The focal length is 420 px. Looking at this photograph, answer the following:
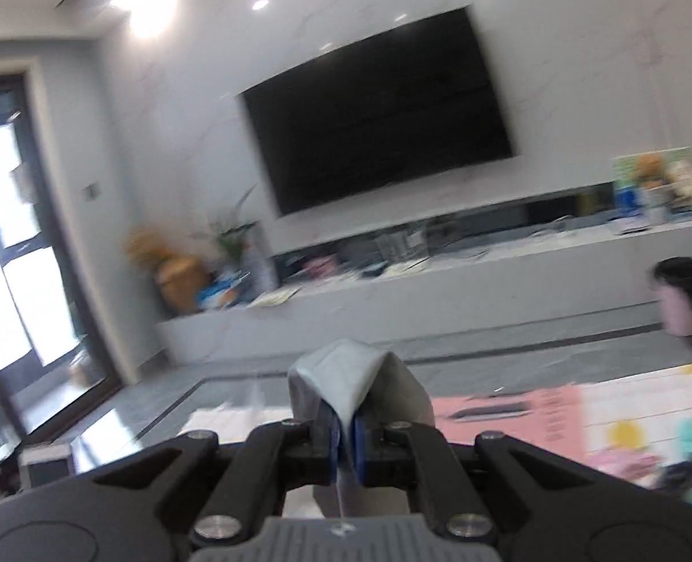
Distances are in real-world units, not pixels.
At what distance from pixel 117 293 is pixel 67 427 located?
935mm

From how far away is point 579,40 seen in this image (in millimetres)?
1457

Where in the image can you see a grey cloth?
[346, 376]

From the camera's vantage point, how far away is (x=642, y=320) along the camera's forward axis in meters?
1.385

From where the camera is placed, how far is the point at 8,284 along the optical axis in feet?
7.352

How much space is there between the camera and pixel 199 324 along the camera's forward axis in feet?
7.992

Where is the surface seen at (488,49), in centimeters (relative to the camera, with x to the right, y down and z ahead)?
(62.4, -103.1, 162.5)

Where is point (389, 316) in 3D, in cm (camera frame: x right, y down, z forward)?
(20.1, 16.1, 195.6)

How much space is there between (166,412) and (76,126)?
1.936m

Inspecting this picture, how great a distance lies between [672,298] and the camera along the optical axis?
1.159 meters

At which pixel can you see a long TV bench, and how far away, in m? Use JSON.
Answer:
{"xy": [466, 293], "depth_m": 1.790}

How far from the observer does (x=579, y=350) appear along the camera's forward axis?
1.386 m

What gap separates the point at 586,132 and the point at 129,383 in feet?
9.854

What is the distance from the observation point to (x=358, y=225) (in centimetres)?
215.0

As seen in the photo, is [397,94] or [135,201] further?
[135,201]

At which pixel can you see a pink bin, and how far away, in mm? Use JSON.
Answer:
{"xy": [685, 299], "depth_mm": 1112}

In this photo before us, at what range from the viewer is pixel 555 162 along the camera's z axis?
1.700 m

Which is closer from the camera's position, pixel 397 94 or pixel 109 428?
pixel 397 94

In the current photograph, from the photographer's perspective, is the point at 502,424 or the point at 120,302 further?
the point at 120,302

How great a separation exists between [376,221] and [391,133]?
1.527 feet
